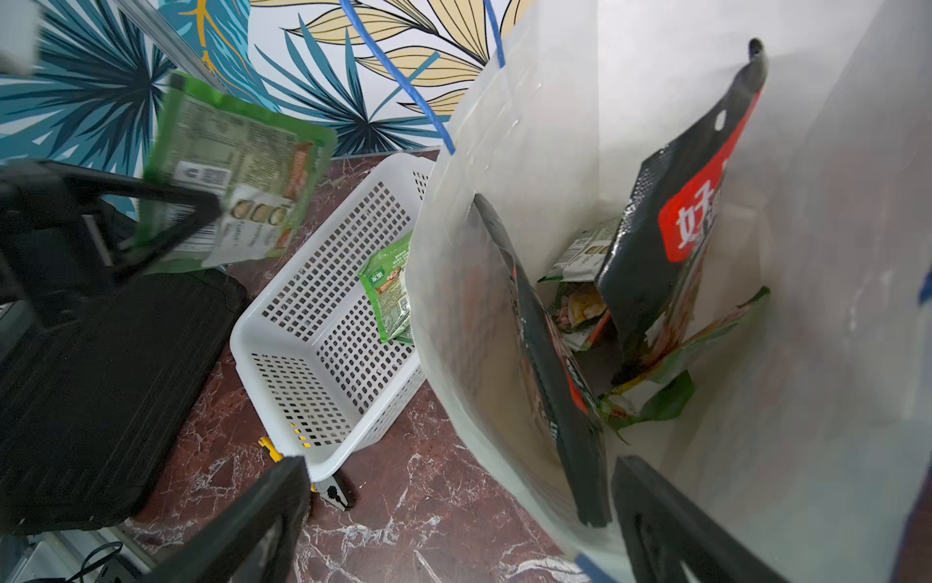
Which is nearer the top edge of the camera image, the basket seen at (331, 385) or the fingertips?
the basket seen at (331, 385)
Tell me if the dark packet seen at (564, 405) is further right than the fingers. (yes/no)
yes
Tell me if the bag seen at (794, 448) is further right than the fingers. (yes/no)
yes
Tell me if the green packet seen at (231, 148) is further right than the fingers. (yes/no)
no
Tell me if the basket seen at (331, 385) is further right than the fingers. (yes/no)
no
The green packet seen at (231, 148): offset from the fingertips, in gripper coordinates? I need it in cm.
left by 16.0 cm, up by 6.6 cm and forward by 17.9 cm
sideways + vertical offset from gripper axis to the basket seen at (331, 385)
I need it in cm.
left by 18.3 cm and down by 23.8 cm
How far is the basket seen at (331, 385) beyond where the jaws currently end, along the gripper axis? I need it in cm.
~29.5 cm
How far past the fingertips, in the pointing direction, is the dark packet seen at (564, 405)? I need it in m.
~0.039 m
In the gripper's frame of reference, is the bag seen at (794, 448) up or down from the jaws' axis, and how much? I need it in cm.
down by 2.8 cm
